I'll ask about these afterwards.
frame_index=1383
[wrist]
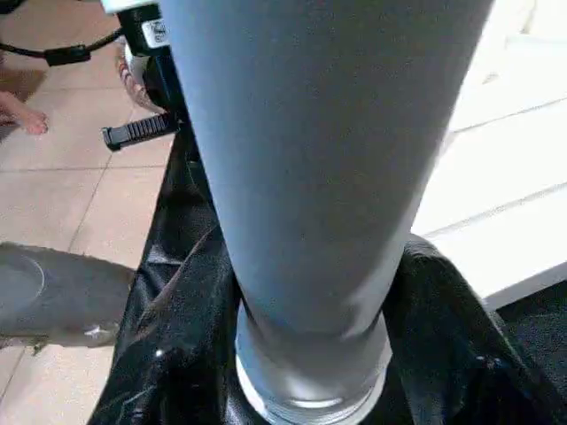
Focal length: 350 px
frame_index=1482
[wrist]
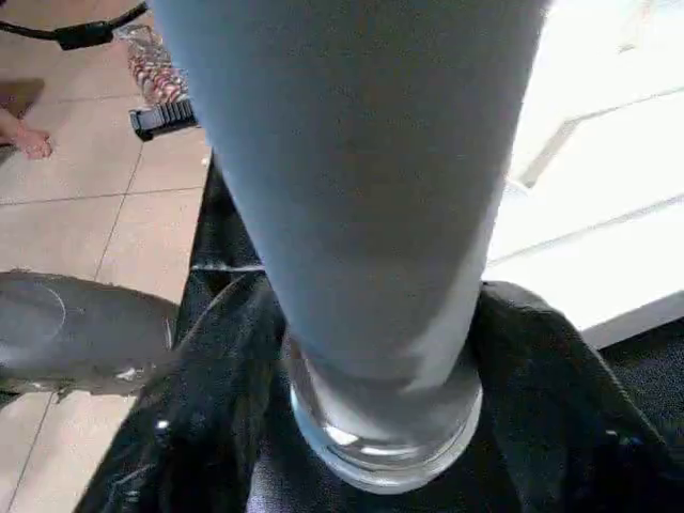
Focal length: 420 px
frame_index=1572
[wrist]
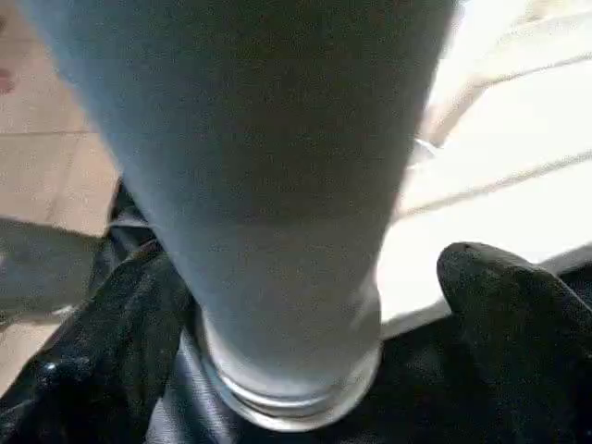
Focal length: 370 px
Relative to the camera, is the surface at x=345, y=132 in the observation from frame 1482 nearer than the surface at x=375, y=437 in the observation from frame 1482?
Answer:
yes
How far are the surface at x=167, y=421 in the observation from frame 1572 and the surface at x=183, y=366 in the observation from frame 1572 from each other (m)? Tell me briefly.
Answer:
Approximately 0.020 meters.
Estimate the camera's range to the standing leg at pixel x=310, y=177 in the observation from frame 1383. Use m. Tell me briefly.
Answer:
Around 0.053 meters.
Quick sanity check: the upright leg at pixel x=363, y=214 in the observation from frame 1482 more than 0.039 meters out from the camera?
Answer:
yes
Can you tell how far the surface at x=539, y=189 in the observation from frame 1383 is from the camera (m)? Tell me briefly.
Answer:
0.207 meters or so.
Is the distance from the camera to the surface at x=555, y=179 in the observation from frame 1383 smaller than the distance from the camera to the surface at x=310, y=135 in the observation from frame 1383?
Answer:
no
